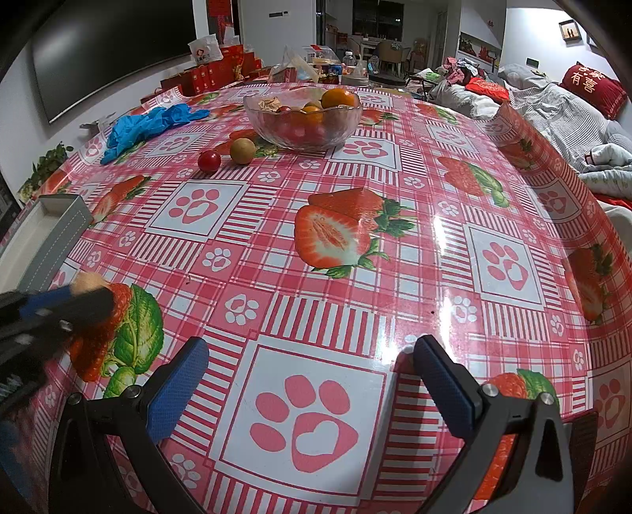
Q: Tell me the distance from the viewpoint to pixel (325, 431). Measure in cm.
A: about 8.9cm
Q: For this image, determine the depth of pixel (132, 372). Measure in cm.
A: about 10.1cm
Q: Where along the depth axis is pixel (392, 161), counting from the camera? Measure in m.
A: about 0.216m
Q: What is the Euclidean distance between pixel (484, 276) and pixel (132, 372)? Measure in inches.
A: about 9.0in
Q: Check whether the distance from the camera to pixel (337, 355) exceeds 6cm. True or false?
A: true
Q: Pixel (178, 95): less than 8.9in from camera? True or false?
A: false
